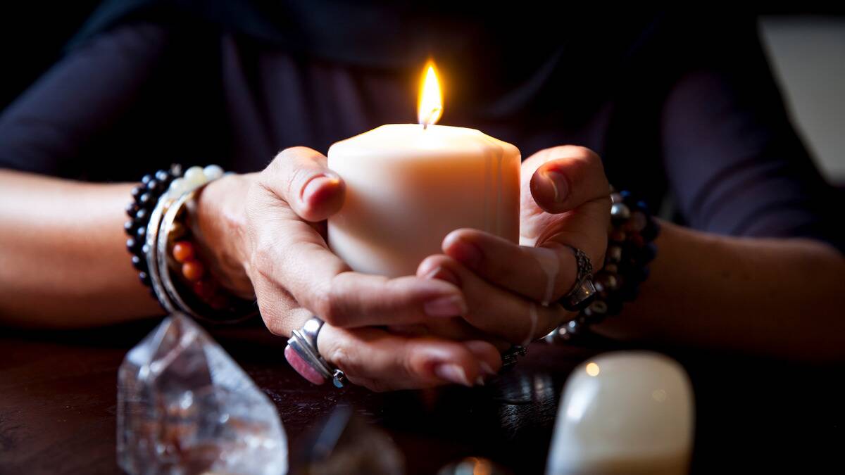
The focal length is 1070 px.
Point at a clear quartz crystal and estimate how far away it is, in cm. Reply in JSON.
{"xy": [193, 408], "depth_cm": 30.9}
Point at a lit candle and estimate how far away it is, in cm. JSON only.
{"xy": [420, 188], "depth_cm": 33.3}
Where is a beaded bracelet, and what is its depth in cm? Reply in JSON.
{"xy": [161, 241], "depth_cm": 43.0}
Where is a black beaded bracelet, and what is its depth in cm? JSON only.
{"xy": [617, 265], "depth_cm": 42.7}
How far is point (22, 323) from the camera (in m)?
0.49
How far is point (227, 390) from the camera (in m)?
0.31
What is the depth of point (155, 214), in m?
0.44
